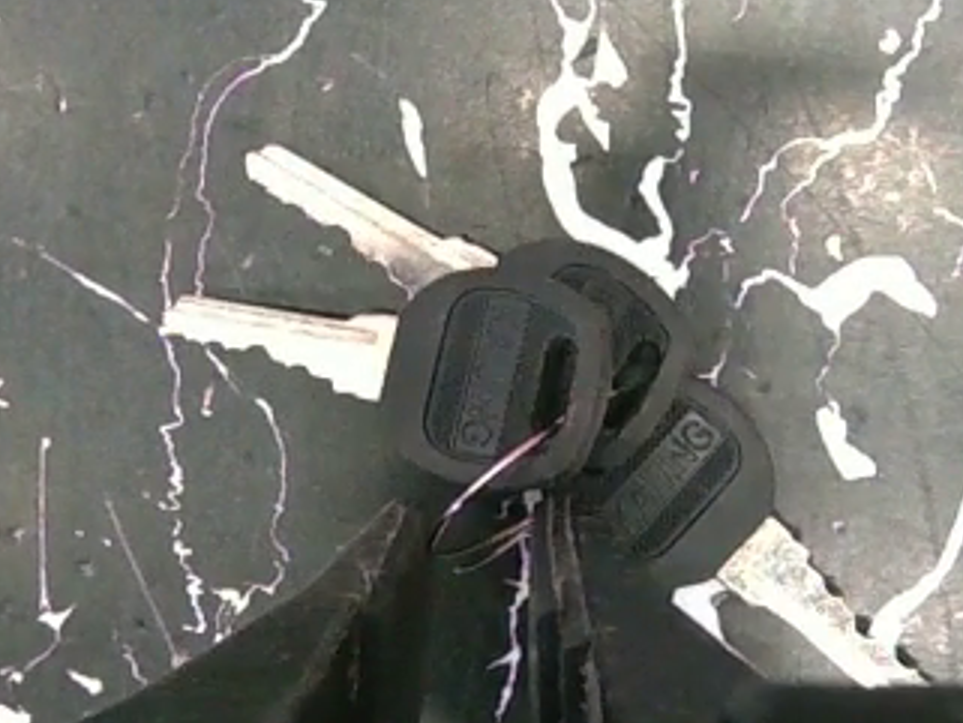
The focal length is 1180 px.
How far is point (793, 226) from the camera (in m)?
0.15
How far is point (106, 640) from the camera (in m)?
0.17
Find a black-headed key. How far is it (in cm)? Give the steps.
Pixel: (502, 355)
Edge pixels: (388, 355), (605, 403)
Size in the image = √((605 - 388)² + (403 - 355)²) = 222 px
Physical size ≈ 2.7 cm
Depth = focal length × physical size / size in the image = 1180 × 2.7 / 222 = 14.4 cm
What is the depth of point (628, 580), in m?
0.11
